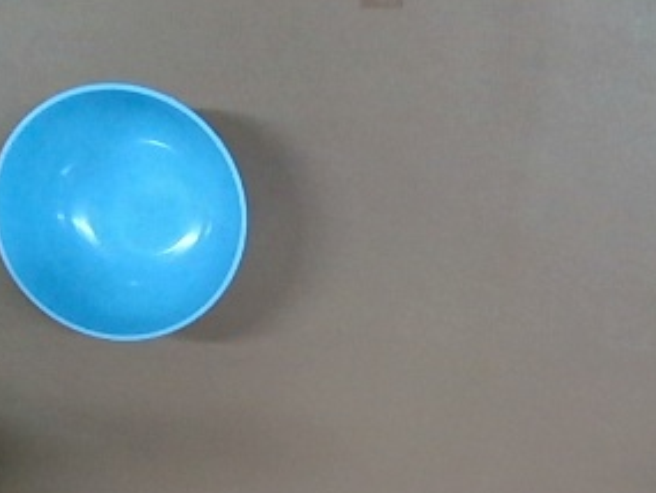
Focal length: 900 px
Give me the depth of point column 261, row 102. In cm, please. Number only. 52.9
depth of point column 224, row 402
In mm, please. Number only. 548
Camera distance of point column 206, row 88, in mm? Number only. 530
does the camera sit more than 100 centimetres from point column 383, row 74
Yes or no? no
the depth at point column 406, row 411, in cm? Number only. 54.1
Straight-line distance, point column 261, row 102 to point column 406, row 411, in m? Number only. 0.202
